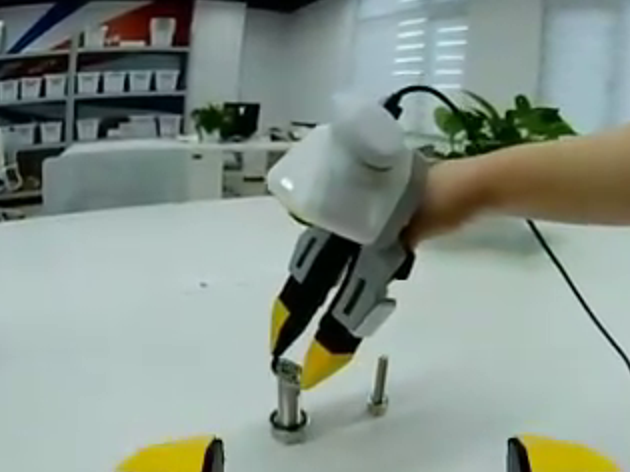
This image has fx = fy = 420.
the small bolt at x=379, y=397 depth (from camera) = 36.3 centimeters.
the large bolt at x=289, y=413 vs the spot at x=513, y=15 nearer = The large bolt at x=289, y=413.
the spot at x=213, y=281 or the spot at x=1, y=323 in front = The spot at x=1, y=323.
